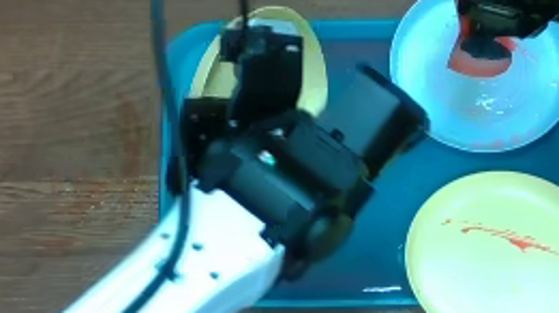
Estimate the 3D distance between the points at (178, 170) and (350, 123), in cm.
14.3
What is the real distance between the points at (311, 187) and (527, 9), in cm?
29.0
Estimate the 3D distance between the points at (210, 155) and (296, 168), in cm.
4.8
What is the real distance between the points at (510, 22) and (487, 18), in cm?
1.9
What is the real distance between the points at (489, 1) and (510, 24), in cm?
3.4
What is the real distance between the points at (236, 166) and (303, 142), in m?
0.073
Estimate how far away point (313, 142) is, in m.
0.594
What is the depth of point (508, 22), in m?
0.745
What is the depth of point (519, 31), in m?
0.757
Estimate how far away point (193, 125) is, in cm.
66.4
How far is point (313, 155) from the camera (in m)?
0.593
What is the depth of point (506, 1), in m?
0.728
